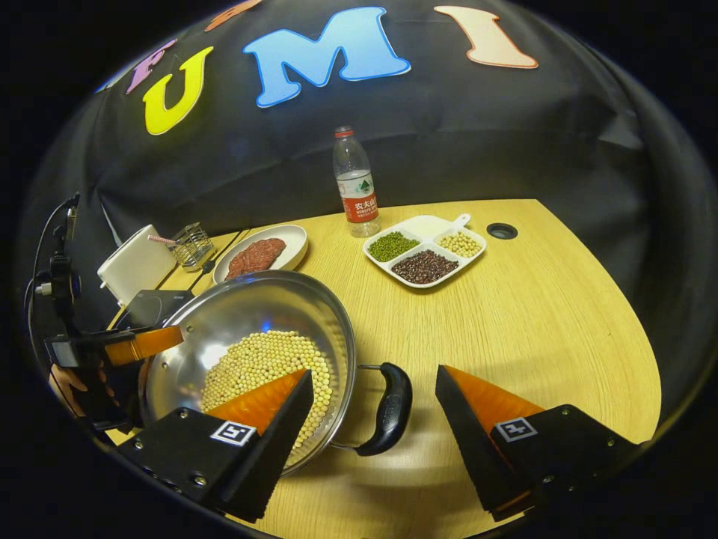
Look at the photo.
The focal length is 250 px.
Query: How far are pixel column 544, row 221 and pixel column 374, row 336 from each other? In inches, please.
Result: Best guess: 15.6 in.
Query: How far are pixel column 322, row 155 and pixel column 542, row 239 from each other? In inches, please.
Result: Best guess: 18.5 in.
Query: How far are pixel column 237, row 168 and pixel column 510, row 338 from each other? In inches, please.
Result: Best guess: 26.1 in.
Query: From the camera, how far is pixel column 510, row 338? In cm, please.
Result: The camera is 20.5 cm from pixel column 510, row 338.
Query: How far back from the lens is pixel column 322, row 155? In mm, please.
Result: Close to 466 mm.
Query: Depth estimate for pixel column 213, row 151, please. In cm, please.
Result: That's 46.5 cm.
